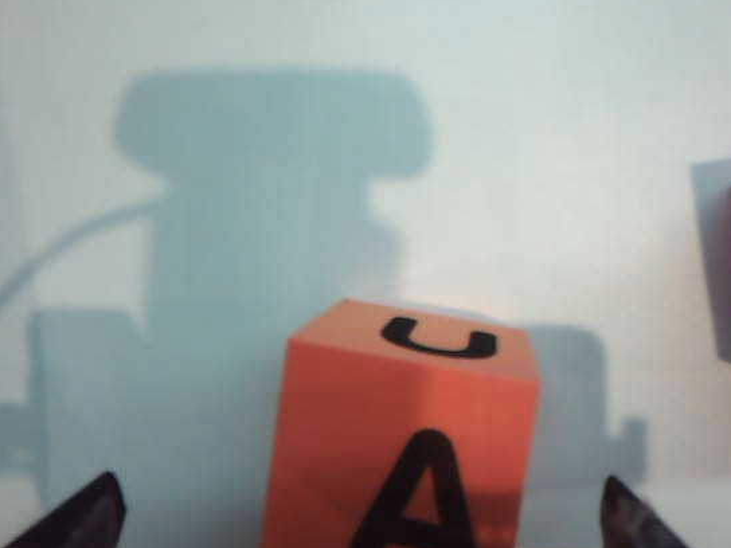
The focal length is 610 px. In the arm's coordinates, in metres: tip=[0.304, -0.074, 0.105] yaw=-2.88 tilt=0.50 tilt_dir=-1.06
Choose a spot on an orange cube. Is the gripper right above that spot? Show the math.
Orange cube: pixel (403, 434)
Going straight down, the gripper lands at: (389, 440)
Gap right in the image ≈ 0.002 m
Gap up in the image ≈ 0.001 m
Image right, in the arm's axes = (cos(yaw), sin(yaw)) = (cos(-2.88), sin(-2.88)) = (-0.966, -0.259)
Image up, in the arm's axes = (-sin(yaw), cos(yaw)) = (0.259, -0.966)
Move = gap right × image right + gap up × image up = 0.002 × (-0.966, -0.259) + 0.001 × (0.259, -0.966) = (-0.002, -0.001) m
Goal = tip + move = (0.304, -0.074) + (-0.002, -0.001) = (0.302, -0.075) m
Distance to move = √((-0.002)² + (-0.001)²) = 0.002 m
Lined up (within 0.02 m)? 0.002 < 0.02, so yes
